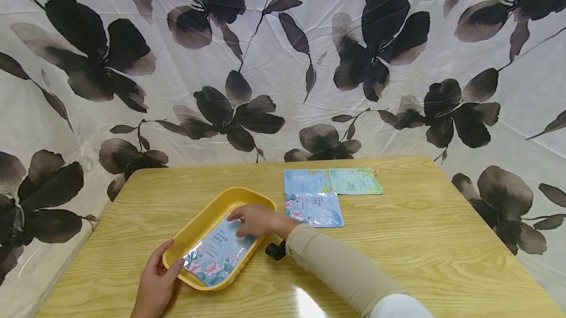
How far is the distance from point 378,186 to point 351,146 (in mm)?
164

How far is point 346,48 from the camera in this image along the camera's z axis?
1.630 feet

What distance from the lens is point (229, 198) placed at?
610 mm

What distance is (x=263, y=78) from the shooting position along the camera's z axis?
521mm

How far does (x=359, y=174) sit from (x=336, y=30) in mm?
438

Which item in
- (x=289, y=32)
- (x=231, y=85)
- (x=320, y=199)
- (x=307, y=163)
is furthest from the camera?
(x=307, y=163)

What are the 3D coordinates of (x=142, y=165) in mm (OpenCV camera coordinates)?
(-483, 26, 702)

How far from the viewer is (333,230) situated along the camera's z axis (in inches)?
21.15

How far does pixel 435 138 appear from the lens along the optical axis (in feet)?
2.23

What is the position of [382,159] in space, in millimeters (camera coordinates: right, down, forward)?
(319, 5, 745)

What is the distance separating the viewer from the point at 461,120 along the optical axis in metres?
0.60

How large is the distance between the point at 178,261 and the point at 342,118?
0.55 meters

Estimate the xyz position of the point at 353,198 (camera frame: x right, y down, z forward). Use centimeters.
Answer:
(18.0, 12.7, 61.1)

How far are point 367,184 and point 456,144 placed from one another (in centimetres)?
28.6

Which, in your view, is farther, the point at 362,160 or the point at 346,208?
the point at 362,160

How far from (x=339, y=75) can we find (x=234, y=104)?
11.15 inches

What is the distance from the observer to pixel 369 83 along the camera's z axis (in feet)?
1.82

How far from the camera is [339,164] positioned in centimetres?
72.4

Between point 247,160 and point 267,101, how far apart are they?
24.7 centimetres

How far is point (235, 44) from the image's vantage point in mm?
472

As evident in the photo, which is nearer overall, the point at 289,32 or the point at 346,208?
the point at 289,32

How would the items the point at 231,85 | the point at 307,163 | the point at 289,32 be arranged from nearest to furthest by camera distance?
the point at 289,32 < the point at 231,85 < the point at 307,163

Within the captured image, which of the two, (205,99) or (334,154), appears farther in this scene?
(334,154)
